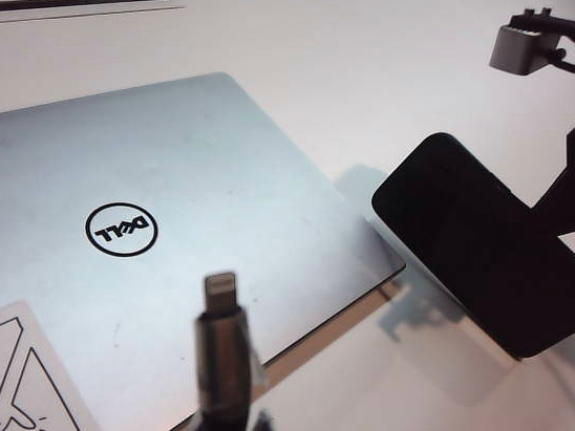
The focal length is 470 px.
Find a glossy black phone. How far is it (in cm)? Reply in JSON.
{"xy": [486, 243], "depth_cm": 32.7}
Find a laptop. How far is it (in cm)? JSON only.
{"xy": [94, 250], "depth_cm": 26.8}
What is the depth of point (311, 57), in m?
0.52
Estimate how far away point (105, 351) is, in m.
0.24
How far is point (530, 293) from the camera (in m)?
0.32
